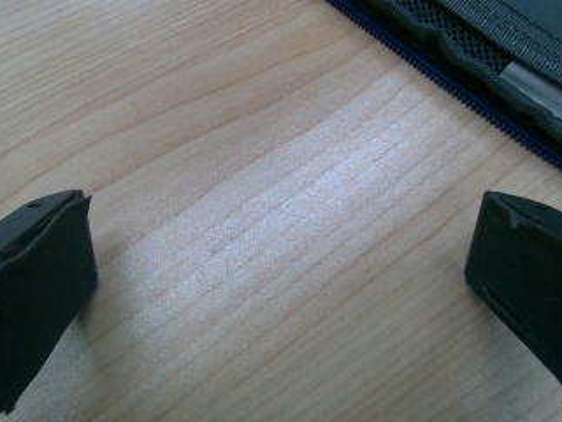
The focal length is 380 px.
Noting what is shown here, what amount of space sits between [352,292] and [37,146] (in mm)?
98

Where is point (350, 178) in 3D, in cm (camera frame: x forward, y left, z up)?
(11.0, -2.0, 0.9)

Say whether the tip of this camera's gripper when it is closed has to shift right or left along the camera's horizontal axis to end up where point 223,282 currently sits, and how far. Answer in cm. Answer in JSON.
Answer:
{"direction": "left", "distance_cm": 1.7}

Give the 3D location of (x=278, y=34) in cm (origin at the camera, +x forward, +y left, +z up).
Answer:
(12.9, 0.1, 6.0)

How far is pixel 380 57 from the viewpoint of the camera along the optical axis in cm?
12.8

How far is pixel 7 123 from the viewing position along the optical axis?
4.31 inches

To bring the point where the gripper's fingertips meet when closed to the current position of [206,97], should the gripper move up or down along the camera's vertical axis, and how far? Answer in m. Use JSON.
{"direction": "up", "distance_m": 0.037}

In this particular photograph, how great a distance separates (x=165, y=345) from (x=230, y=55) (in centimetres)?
9.1

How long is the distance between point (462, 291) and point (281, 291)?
46 mm

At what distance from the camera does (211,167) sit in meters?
0.109

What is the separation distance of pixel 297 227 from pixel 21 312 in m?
0.065

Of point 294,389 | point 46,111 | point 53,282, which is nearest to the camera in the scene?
point 53,282

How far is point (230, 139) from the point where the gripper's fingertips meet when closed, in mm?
29

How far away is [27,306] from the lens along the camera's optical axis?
6.0 centimetres

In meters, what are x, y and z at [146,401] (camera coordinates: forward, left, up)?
(0.085, 0.031, -0.044)

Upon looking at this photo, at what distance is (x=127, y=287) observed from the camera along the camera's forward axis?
9.4cm

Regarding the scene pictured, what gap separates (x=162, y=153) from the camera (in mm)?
109

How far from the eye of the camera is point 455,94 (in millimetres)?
123

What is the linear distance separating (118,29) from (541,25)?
0.433 ft

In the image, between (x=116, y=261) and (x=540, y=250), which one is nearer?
(x=540, y=250)

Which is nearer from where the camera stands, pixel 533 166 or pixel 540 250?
pixel 540 250

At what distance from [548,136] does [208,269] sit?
10.5 cm

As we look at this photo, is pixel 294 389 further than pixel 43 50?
No

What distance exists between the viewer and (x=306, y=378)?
0.294 feet

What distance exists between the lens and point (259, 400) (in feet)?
0.286

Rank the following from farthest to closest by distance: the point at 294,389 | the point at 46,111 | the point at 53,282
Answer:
the point at 46,111 > the point at 294,389 > the point at 53,282

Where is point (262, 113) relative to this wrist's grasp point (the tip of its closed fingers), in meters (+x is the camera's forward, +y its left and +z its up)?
(0.005, 0.008, 0.032)
